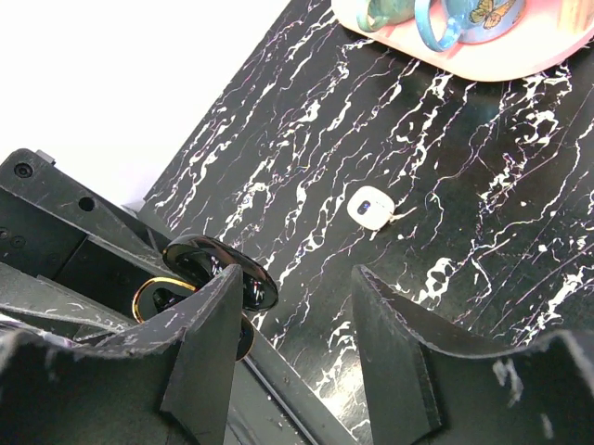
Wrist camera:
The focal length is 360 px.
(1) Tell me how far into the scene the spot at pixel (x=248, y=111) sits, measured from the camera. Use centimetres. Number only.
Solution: 63.6
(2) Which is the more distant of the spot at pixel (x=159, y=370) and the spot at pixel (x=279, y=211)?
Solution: spot at pixel (x=279, y=211)
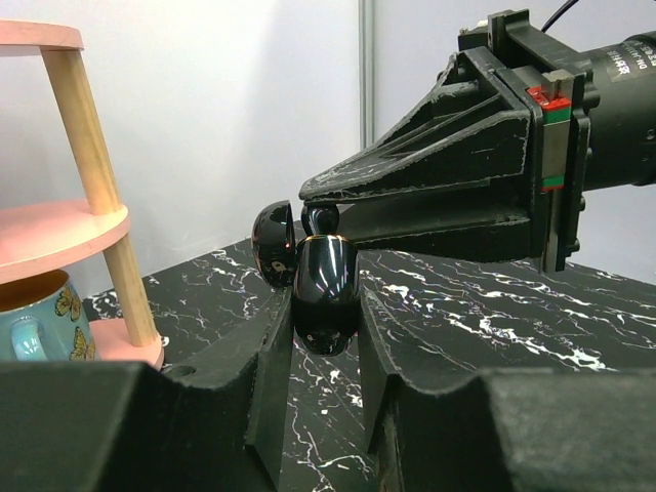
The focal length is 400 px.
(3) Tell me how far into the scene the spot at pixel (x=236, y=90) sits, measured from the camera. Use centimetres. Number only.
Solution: 72.1
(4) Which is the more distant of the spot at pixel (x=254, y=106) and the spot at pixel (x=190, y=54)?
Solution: spot at pixel (x=254, y=106)
